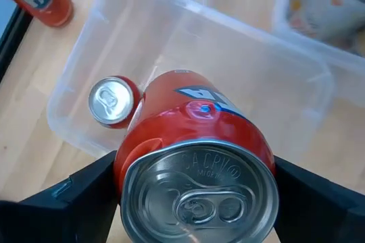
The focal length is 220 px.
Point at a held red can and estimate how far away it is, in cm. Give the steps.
Location: (197, 169)
Opposite edges: (116, 156), (272, 156)
Size in the image = 272 - 116 = 156 px
Real size ≈ 6.0 cm
Depth = focal length · real size / size in the image = 220 · 6.0 / 156 = 8.5 cm
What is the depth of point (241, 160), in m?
0.076
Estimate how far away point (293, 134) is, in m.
0.365
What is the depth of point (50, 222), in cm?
5.1
